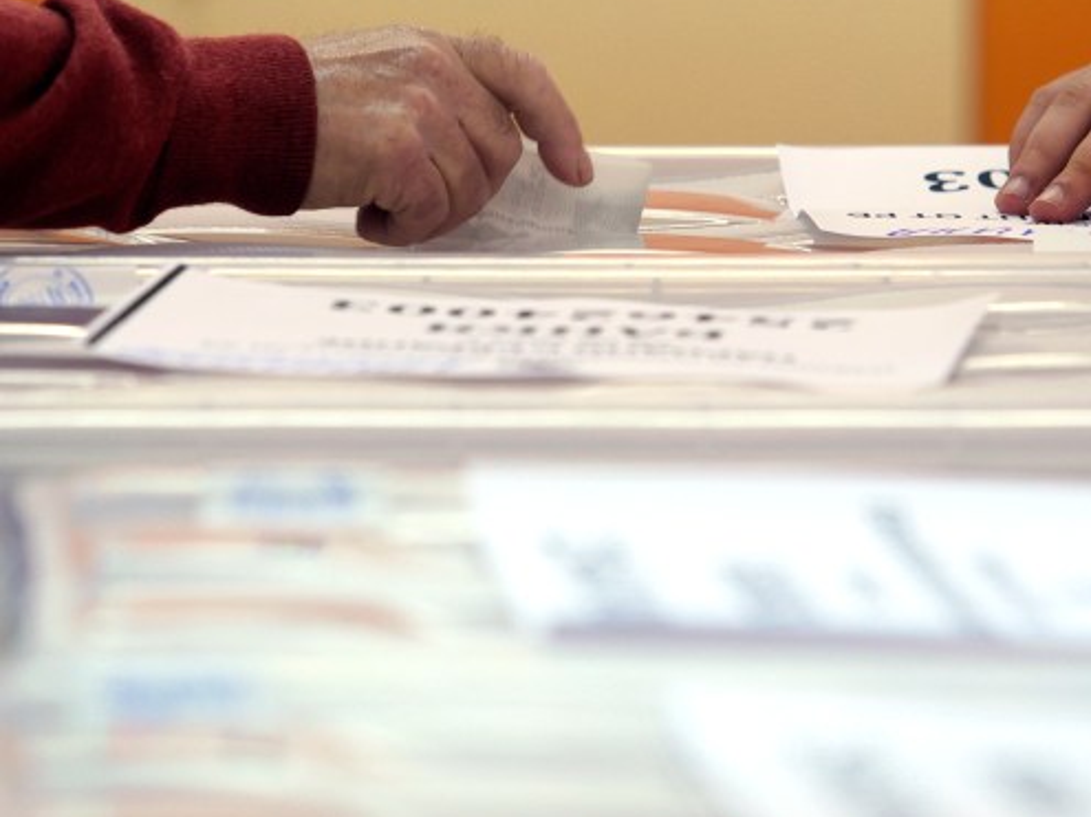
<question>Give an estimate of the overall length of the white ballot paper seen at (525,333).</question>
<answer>0.280 metres</answer>
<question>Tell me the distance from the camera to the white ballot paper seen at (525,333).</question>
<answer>0.965 metres</answer>
